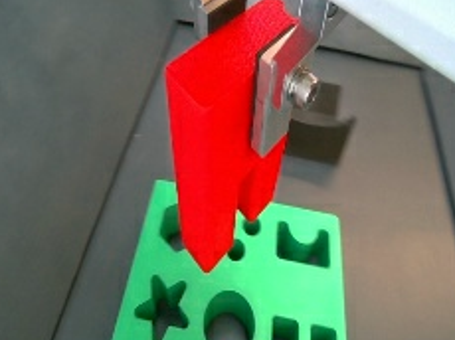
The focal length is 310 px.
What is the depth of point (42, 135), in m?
0.380
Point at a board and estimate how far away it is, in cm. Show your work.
Pixel: (275, 315)
Opposite edges: (124, 292), (345, 337)
Span in the image = sqrt((345 - 124)^2 + (337 - 292)^2) = 226 px
True span: about 23.0 cm
Depth = focal length * true span / span in the image = 310 * 23.0 / 226 = 31.5 cm
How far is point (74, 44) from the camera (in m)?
0.440
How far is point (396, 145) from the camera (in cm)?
50.8
